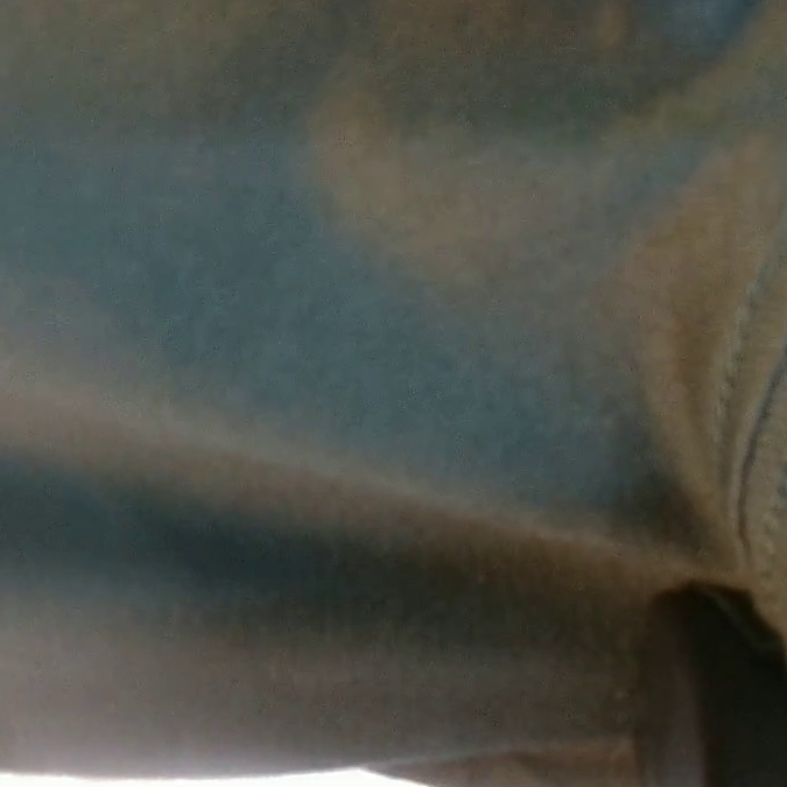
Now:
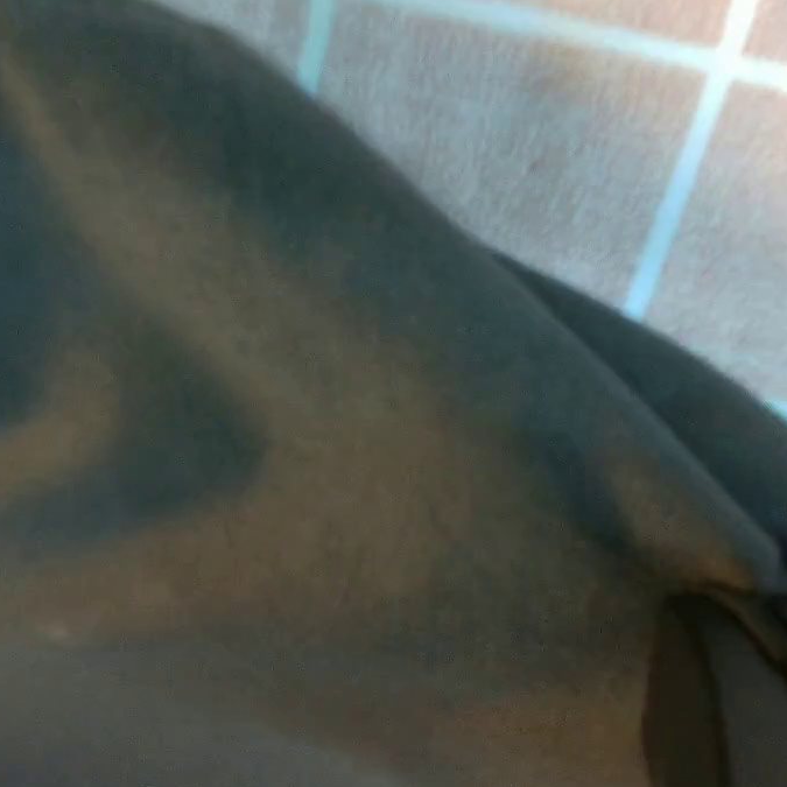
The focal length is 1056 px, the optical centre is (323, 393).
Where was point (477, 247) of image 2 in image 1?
out of view
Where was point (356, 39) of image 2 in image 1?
out of view
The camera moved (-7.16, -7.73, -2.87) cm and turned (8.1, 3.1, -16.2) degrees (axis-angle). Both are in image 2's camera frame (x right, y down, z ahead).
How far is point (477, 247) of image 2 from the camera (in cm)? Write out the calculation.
Match in image 1: out of view, so can't triangulate
Depth ~ 13.2 cm
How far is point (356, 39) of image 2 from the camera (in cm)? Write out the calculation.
Match in image 1: out of view, so can't triangulate
Depth ~ 12.2 cm
